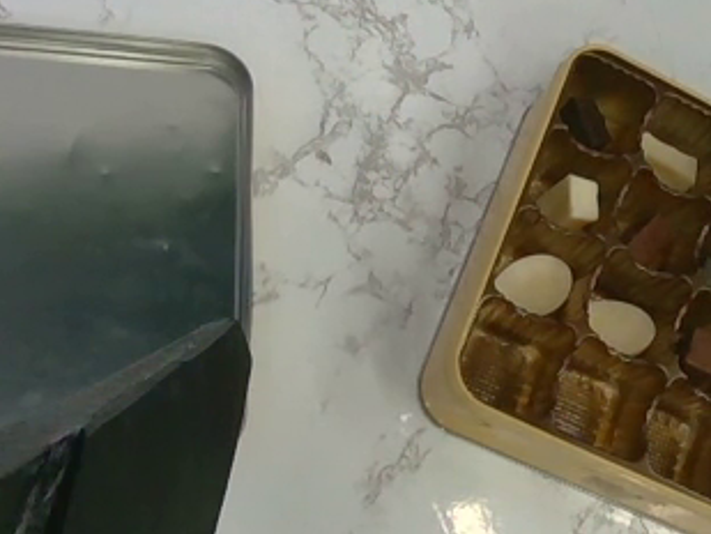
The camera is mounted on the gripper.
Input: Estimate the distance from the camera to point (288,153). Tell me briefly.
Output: It's roughly 42.0 cm from the lens.
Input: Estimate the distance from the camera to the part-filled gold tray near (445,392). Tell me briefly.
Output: It's roughly 36.1 cm from the lens.
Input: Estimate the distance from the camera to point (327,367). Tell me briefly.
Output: It's roughly 39.5 cm from the lens.
